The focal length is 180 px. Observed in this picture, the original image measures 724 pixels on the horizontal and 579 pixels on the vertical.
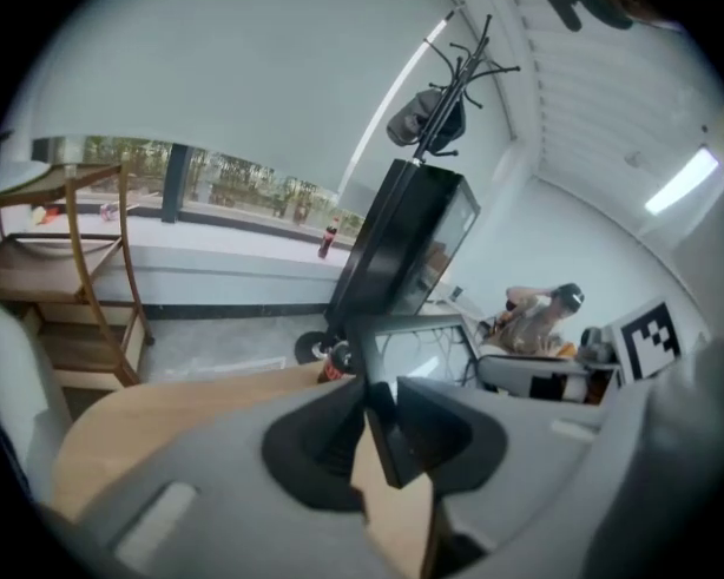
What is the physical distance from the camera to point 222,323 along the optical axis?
75.5 cm

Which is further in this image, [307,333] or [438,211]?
[307,333]

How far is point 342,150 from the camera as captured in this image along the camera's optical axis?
31.00 inches

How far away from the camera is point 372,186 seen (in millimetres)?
1019

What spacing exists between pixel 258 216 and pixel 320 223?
38.0 cm

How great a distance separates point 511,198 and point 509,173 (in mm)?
475

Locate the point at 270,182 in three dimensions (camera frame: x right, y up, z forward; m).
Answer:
(-0.483, 0.560, 0.803)

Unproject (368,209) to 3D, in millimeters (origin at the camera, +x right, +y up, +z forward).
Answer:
(39, 525, 1106)

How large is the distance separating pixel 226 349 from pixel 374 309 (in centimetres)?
70.8

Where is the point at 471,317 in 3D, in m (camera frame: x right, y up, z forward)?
(0.859, -0.225, 1.258)

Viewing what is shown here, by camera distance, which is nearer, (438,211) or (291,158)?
(438,211)

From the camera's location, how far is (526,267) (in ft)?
6.80

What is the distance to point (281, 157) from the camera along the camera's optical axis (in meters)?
0.67

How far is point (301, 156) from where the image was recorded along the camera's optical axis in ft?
2.33

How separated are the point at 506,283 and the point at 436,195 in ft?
8.50

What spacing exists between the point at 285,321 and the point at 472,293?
2.85 m

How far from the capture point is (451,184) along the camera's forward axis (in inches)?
22.59

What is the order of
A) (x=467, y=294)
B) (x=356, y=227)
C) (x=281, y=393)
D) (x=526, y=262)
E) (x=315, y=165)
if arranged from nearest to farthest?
(x=281, y=393) < (x=315, y=165) < (x=356, y=227) < (x=526, y=262) < (x=467, y=294)

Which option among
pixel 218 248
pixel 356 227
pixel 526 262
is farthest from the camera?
pixel 526 262

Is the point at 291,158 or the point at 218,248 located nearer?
the point at 218,248

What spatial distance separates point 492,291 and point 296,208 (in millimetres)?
2920

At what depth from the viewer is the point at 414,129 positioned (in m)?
0.49

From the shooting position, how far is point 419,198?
0.67 m
